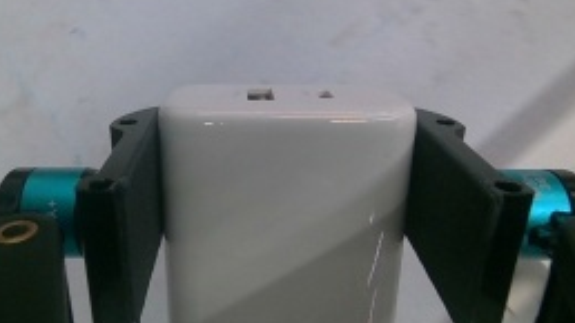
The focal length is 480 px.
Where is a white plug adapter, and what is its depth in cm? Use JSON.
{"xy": [288, 157], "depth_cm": 9.6}
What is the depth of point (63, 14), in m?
0.240
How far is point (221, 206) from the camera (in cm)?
10.0
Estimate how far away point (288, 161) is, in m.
0.096
